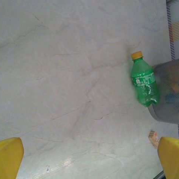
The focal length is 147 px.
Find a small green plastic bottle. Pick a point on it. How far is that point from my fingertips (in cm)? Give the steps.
Where the fingertips would meet: at (90, 145), depth ≈ 9.3 cm
Small green plastic bottle: at (144, 82), depth ≈ 40.3 cm
Ahead = object depth - fingertip depth = 40.3 - 9.3 = 31.0 cm
Right of the fingertips ≈ 15.2 cm
Down from the fingertips ≈ -5.6 cm
Straight-line distance = sqrt(ahead^2 + right^2 + down^2) = sqrt(31.0^2 + 15.2^2 + (-5.6)^2) = 35.0 cm
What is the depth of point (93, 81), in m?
0.350
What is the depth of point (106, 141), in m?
0.361
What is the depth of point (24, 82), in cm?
25.2
